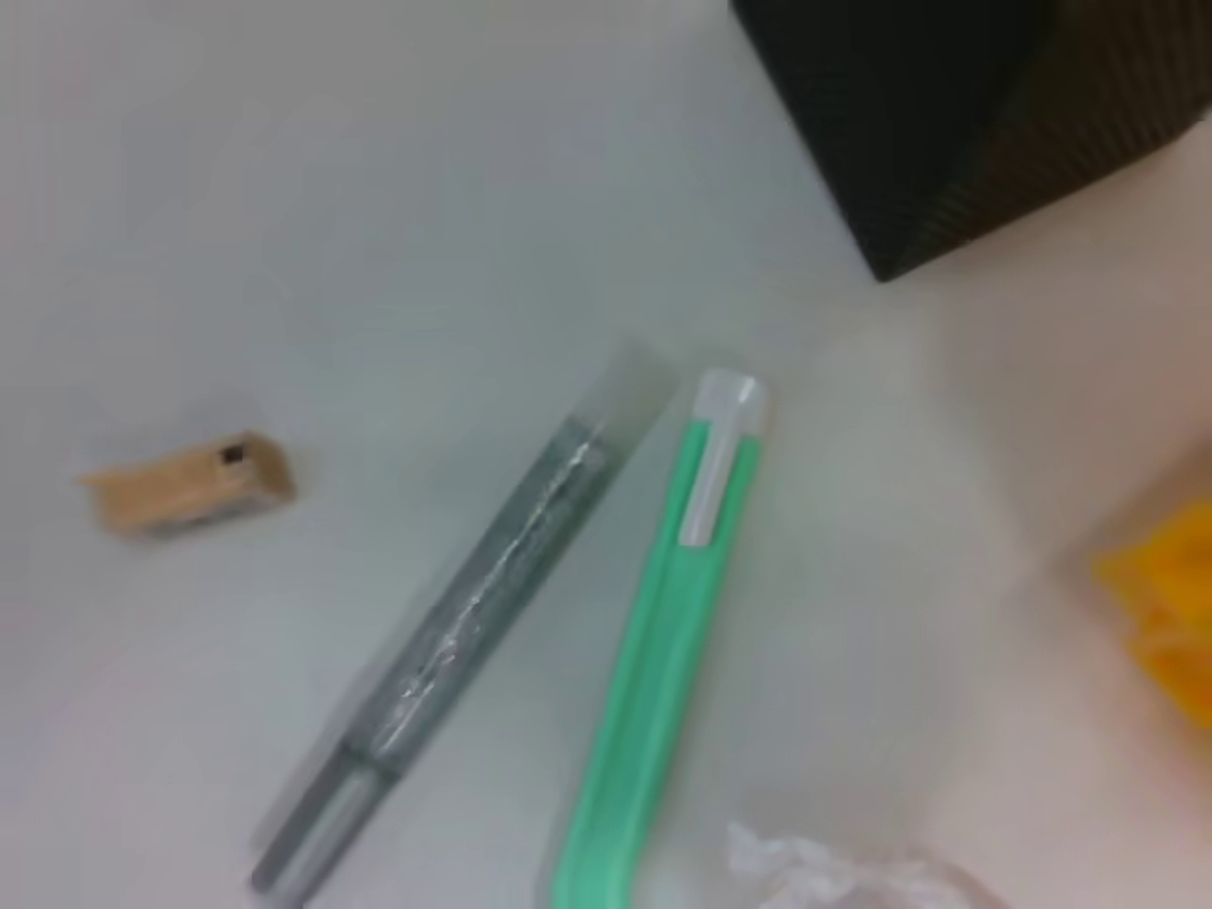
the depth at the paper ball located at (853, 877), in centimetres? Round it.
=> It's roughly 22 cm from the lens.
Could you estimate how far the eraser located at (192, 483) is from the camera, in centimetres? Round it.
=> Somewhere near 22 cm.
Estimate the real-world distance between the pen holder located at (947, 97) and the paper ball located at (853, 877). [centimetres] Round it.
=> The distance is about 14 cm.
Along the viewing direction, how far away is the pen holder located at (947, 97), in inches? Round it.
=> Estimated at 7 in.
